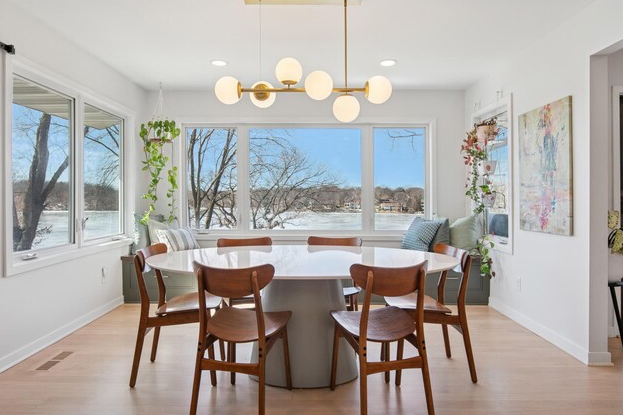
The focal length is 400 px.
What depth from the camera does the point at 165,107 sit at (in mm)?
4802

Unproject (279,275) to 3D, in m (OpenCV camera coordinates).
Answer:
(-0.15, 0.33, 1.94)

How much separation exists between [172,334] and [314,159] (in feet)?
8.43

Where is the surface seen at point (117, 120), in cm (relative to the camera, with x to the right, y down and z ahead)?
(-208, -93, 432)

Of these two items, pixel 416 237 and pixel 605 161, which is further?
pixel 416 237

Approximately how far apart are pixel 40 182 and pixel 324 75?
2.35 m

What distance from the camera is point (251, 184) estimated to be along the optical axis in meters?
4.91

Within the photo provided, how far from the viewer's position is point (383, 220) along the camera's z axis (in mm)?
4929

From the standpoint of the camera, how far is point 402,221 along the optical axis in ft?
16.1

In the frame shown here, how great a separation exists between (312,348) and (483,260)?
2441 mm

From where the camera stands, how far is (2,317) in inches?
103

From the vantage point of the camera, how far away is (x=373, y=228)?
492 cm

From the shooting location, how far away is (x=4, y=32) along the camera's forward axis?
2.62 metres

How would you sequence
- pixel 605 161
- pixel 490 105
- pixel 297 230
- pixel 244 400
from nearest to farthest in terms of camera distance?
pixel 244 400 < pixel 605 161 < pixel 490 105 < pixel 297 230

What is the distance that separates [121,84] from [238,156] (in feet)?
4.79

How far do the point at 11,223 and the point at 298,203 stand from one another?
2922mm

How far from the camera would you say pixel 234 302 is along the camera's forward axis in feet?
9.61

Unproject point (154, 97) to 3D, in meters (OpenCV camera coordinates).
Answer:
(-1.87, -1.31, 4.79)

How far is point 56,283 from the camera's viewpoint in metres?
3.18

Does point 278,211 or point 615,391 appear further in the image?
point 278,211

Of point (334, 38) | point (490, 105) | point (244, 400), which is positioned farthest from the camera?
point (490, 105)

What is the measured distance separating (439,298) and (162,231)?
2.87 meters

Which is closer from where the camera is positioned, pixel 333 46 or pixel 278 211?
pixel 333 46
